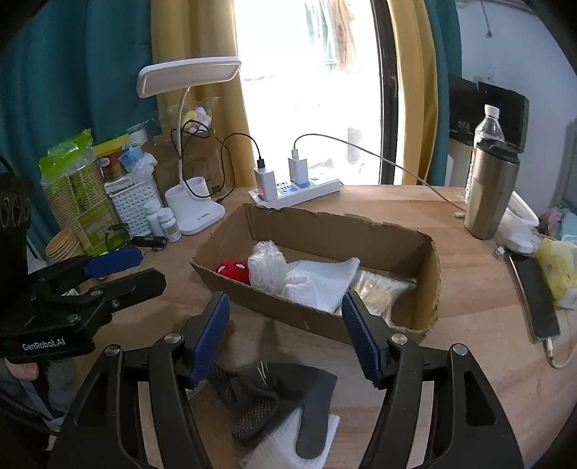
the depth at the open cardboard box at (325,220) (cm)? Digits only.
27.3
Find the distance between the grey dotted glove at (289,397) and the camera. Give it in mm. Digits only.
153
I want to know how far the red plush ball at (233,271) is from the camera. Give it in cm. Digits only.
26.3
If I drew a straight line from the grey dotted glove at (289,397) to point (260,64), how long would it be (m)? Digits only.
1.891
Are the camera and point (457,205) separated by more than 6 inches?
Yes.
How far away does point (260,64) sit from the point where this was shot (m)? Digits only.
1.339
